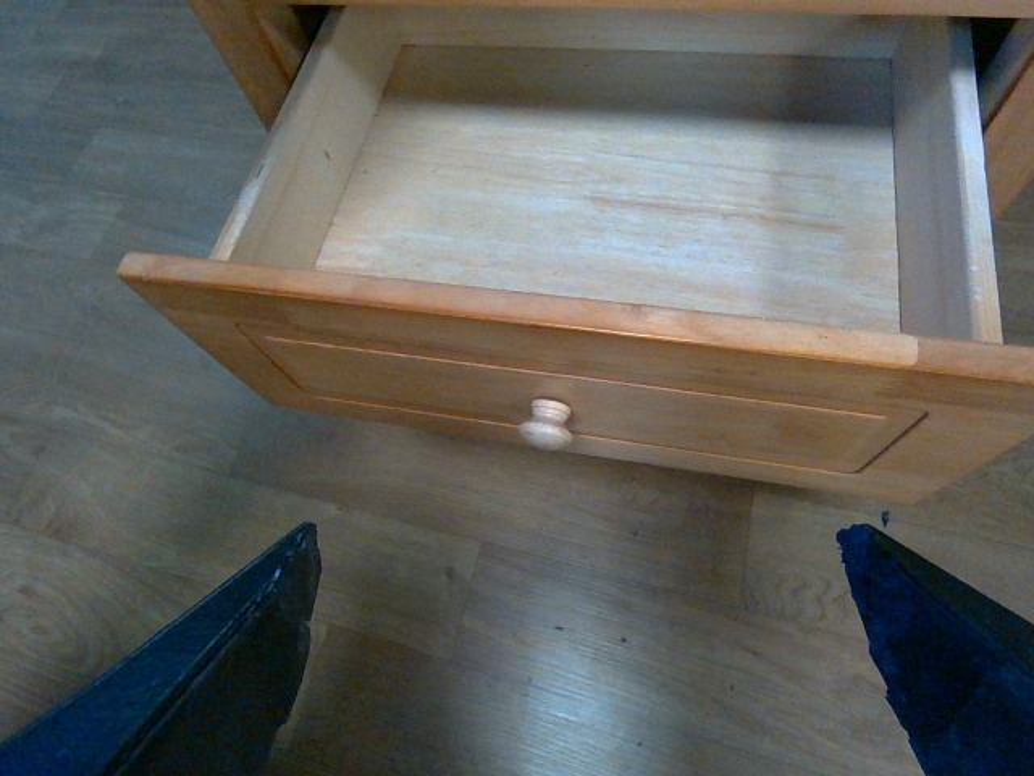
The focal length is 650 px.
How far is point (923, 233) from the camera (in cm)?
31.6
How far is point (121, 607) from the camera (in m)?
0.635
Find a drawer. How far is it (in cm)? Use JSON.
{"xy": [701, 230], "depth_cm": 36.9}
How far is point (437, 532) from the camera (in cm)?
62.0
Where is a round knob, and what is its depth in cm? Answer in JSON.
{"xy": [543, 432], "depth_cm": 28.5}
